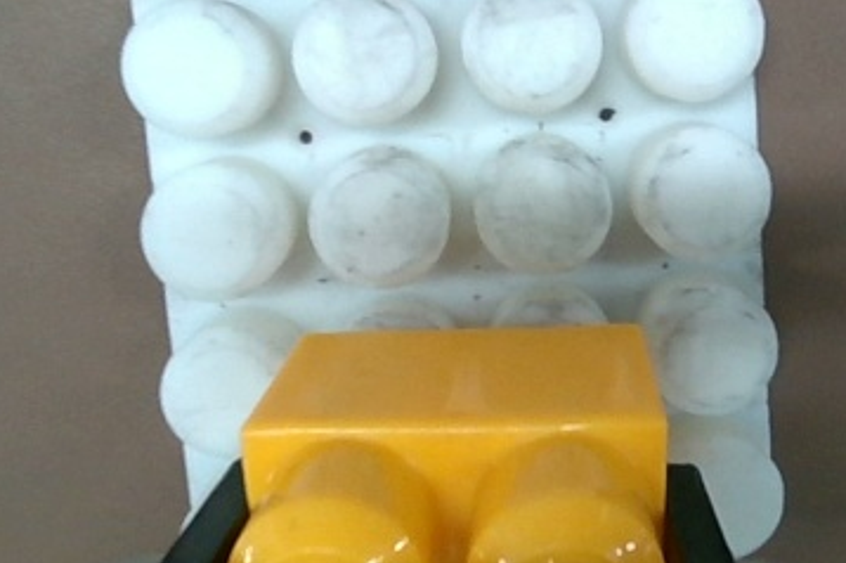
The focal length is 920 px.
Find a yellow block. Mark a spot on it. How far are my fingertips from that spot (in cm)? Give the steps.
Where the fingertips would meet: pixel (465, 505), depth: about 16.4 cm
Yellow block: pixel (433, 469), depth: about 13.3 cm
Ahead = object depth - fingertip depth = 13.3 - 16.4 = -3.1 cm
Right of the fingertips: about -0.3 cm
Down from the fingertips: about -1.7 cm
Distance = sqrt(ahead^2 + right^2 + down^2) = sqrt((-3.1)^2 + (-0.3)^2 + (-1.7)^2) = 3.5 cm
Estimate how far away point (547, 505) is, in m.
0.121
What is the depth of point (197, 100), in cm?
17.4
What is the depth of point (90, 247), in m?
0.197
